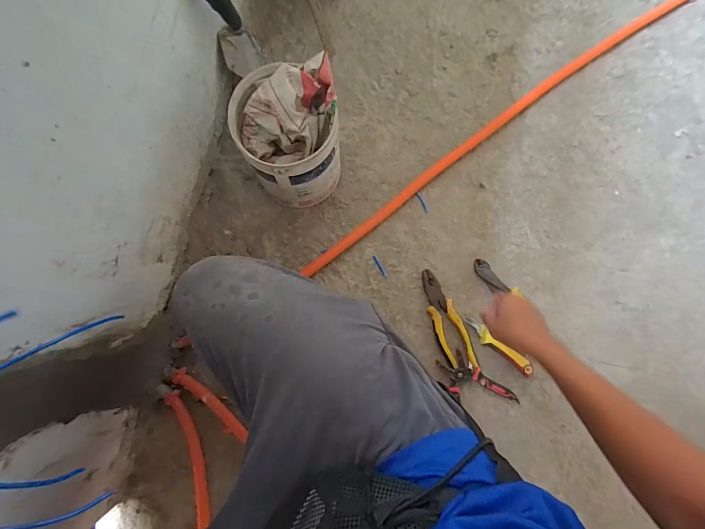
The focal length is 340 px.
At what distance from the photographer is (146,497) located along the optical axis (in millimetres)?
639

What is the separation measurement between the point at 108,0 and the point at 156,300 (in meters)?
0.426

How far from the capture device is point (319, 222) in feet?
2.332

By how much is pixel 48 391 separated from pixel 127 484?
1.136 ft

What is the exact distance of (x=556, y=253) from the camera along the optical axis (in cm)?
70.4

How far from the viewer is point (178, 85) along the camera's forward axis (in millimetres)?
531

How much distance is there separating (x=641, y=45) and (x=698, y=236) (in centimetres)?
43.8

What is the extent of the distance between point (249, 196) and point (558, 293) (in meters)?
0.666

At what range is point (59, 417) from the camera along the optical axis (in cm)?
43.6

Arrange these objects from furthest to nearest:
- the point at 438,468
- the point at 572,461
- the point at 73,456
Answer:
the point at 572,461 → the point at 73,456 → the point at 438,468

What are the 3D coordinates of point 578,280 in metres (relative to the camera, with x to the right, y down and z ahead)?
(0.465, 0.032, 0.699)

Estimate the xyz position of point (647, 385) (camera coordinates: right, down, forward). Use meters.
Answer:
(0.595, 0.244, 0.687)

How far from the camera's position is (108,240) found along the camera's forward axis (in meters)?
0.457

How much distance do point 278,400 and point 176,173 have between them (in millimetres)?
419

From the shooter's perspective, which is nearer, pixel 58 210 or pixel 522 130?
pixel 58 210

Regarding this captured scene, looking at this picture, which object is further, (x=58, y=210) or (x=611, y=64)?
(x=611, y=64)

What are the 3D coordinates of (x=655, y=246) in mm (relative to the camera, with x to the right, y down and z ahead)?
(631, -37, 709)

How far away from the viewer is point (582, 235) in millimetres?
706

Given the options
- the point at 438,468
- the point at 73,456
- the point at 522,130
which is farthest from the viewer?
the point at 522,130

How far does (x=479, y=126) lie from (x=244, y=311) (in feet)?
2.068

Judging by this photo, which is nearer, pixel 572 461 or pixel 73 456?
pixel 73 456

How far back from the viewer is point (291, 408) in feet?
1.210

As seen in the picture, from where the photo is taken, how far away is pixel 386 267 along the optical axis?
0.700m
